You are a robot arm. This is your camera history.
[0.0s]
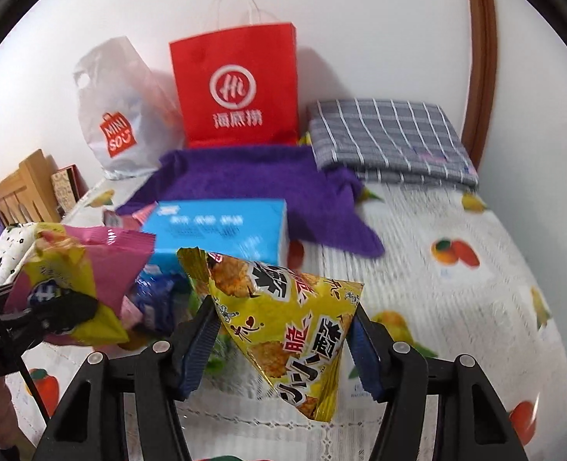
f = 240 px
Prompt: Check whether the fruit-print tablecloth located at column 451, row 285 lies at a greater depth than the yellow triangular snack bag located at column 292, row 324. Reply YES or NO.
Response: YES

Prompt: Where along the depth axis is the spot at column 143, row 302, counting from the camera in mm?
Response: 200 millimetres

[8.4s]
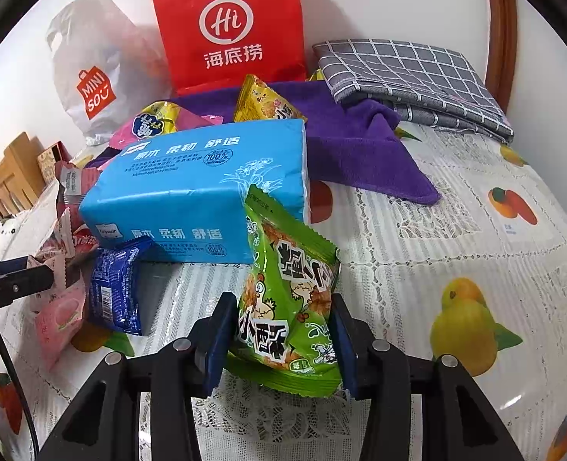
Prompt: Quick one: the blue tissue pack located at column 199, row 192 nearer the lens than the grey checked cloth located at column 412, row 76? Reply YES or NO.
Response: YES

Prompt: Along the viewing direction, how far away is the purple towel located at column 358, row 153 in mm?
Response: 174 millimetres

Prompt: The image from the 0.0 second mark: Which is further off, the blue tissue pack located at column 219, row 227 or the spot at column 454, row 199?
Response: The spot at column 454, row 199

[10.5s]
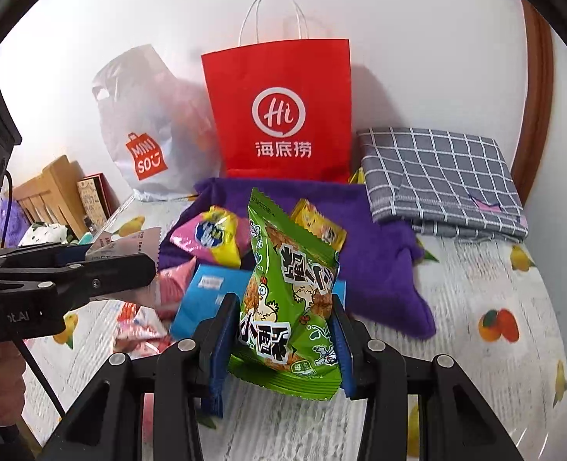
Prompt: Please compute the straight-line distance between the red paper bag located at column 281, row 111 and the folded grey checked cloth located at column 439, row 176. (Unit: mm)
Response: 293 millimetres

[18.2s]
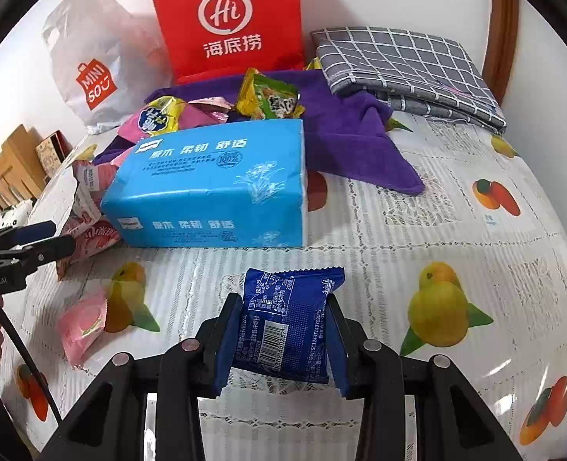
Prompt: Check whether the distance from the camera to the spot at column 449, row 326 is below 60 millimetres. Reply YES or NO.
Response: NO

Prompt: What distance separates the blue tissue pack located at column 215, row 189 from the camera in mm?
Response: 135 millimetres

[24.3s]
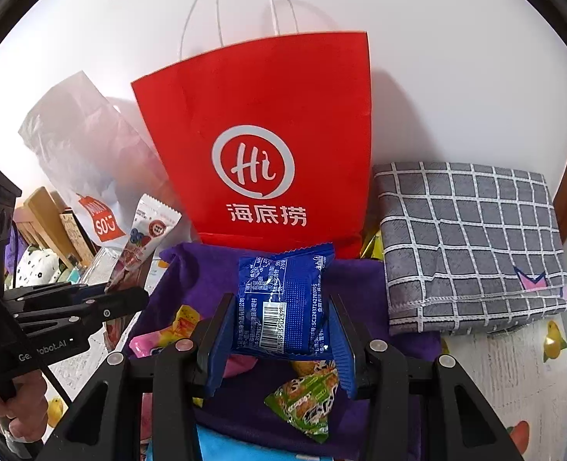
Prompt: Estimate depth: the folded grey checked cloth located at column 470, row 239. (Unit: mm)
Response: 233 millimetres

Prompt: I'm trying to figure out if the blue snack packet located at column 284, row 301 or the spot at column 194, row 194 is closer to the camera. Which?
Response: The blue snack packet located at column 284, row 301

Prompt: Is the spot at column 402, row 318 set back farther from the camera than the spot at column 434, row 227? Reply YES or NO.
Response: NO

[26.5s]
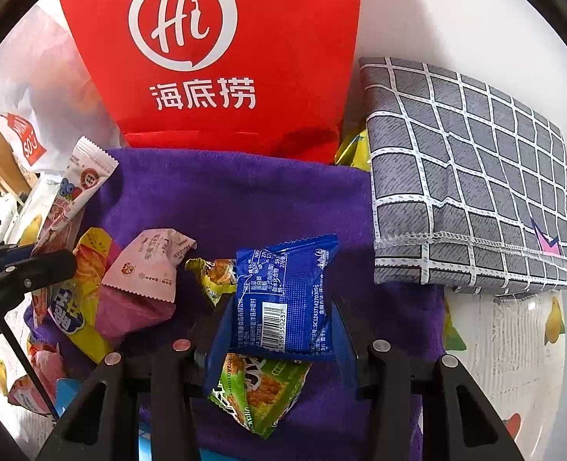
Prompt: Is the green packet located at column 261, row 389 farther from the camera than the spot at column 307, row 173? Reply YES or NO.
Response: NO

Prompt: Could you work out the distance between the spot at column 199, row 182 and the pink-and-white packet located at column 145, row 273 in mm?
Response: 102 millimetres

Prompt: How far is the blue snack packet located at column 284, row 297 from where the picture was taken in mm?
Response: 107 millimetres

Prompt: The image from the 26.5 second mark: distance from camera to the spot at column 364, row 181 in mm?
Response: 177 millimetres

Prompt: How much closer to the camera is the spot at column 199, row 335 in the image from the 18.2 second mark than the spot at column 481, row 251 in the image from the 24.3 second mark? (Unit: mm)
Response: 138 millimetres

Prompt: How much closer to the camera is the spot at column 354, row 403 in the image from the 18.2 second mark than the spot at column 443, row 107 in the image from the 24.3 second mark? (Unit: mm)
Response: 139 millimetres

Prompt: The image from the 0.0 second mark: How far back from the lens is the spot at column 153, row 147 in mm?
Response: 427 millimetres

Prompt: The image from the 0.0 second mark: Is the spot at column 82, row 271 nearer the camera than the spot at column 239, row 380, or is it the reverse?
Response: The spot at column 82, row 271

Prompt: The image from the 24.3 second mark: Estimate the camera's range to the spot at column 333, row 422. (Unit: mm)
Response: 170 millimetres

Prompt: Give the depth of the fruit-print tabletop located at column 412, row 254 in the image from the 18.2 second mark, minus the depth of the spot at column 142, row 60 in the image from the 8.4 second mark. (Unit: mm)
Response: -124 millimetres

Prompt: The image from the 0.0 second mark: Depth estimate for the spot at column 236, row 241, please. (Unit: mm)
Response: 205 millimetres

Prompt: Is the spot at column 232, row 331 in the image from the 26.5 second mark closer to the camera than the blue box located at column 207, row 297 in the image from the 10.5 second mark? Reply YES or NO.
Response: YES

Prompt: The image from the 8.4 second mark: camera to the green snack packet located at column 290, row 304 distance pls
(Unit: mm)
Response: 83 millimetres

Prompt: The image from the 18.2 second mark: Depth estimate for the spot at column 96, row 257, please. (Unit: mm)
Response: 182 millimetres

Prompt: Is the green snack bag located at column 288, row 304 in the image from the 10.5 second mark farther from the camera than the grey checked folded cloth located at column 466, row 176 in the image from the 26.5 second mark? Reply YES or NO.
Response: NO

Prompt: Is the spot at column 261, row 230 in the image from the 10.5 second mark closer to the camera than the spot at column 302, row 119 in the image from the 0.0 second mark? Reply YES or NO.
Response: YES

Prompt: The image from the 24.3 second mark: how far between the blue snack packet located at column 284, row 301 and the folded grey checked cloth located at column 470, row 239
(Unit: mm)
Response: 267 millimetres

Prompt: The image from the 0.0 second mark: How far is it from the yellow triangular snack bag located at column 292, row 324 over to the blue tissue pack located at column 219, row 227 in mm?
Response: 153 millimetres

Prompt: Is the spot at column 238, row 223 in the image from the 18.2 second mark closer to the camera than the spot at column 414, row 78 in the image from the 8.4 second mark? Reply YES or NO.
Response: YES

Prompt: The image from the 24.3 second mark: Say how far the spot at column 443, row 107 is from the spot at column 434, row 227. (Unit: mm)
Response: 171 millimetres

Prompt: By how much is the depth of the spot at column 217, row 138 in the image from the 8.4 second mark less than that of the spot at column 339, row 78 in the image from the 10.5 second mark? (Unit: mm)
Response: 148 millimetres

